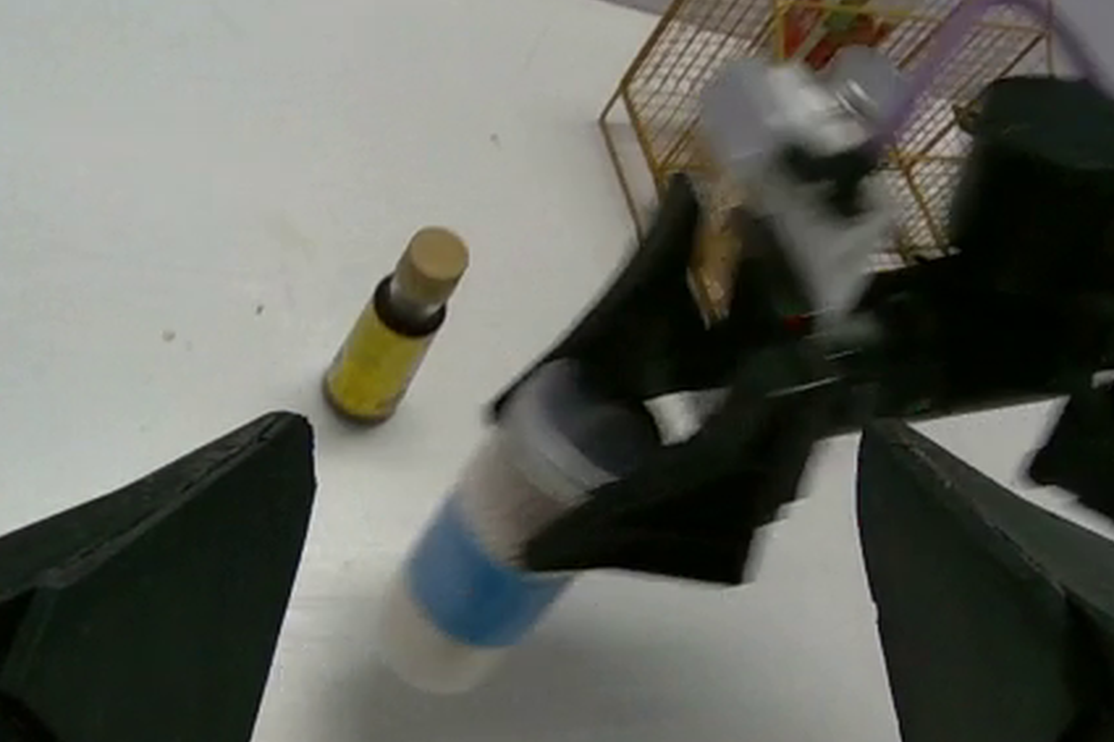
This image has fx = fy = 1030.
Does a 0.6 inches opening suffice to grasp the tiny yellow dark-capped bottle across its width?
A) No
B) Yes

A)

What distance separates the tiny yellow dark-capped bottle from the camera?
A) 6 inches
B) 11 inches
C) 19 inches
D) 3 inches

C)

